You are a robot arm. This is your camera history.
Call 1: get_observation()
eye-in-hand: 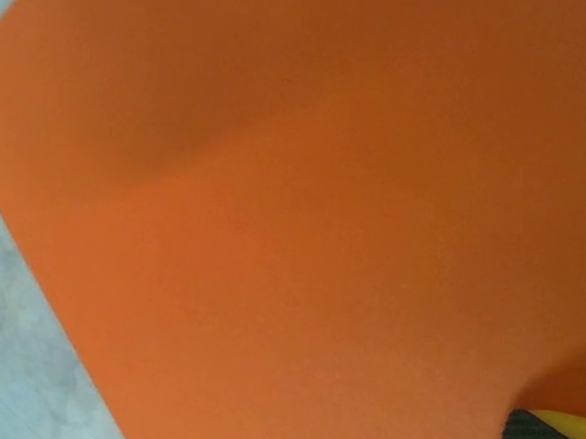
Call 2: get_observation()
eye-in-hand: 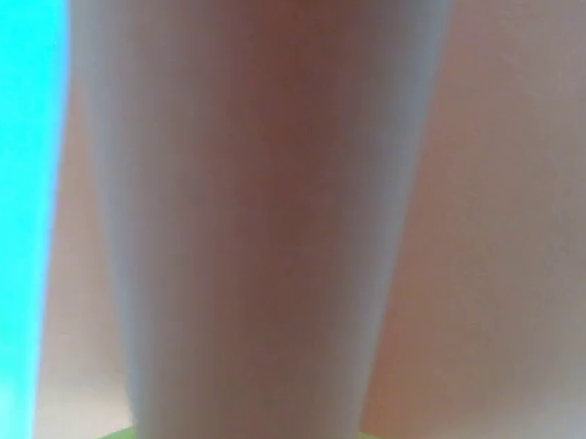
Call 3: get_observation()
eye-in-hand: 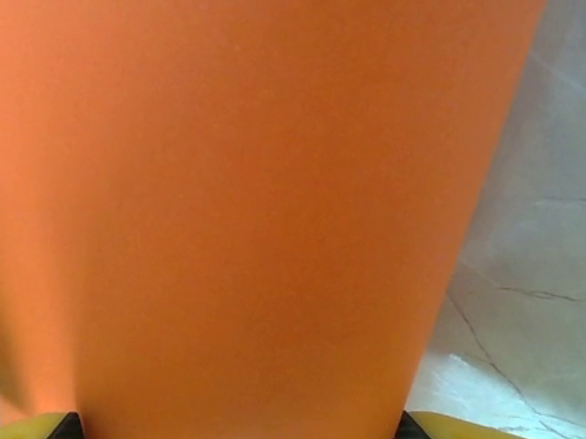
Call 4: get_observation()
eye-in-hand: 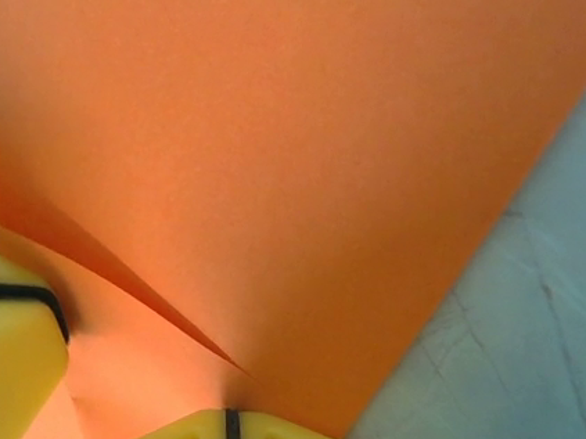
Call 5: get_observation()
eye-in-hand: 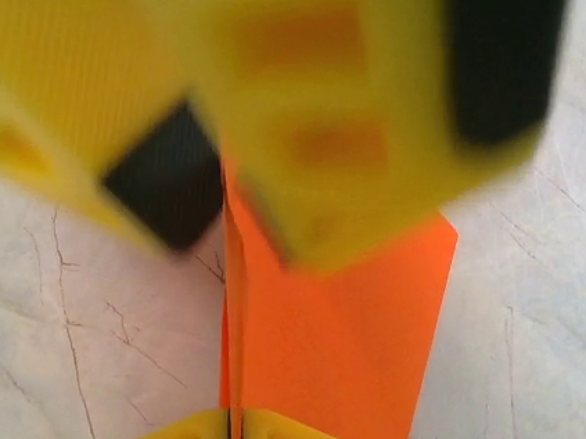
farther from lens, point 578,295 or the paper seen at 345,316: Point 578,295
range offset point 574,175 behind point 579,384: 4.5 cm
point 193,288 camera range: 13.5 cm
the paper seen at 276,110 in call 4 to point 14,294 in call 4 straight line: 6.6 cm
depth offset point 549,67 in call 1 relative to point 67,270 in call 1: -5.9 cm
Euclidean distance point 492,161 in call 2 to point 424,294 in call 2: 2.2 cm
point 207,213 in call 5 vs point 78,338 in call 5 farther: Point 78,338 in call 5
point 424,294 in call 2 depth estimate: 8.6 cm
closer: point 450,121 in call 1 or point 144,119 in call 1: Point 450,121 in call 1
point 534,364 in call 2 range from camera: 8.8 cm
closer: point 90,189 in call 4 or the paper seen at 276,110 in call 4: The paper seen at 276,110 in call 4
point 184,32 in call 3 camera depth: 5.7 cm
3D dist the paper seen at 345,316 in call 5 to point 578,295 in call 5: 9.1 cm
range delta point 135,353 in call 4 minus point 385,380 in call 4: 2.5 cm
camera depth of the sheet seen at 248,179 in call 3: 6.2 cm
